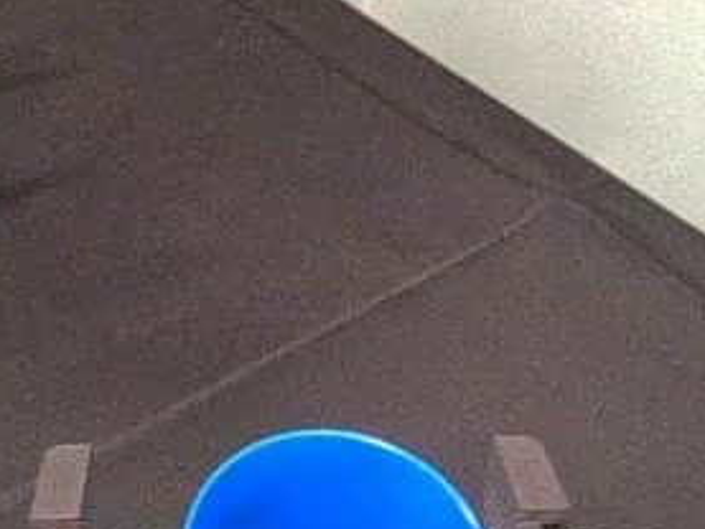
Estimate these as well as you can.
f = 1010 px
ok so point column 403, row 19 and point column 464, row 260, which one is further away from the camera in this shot Point column 403, row 19.
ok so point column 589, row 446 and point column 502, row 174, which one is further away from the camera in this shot Point column 502, row 174.
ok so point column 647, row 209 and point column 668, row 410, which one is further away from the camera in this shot Point column 647, row 209.
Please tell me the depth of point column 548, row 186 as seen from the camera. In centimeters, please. 47.8 centimeters.
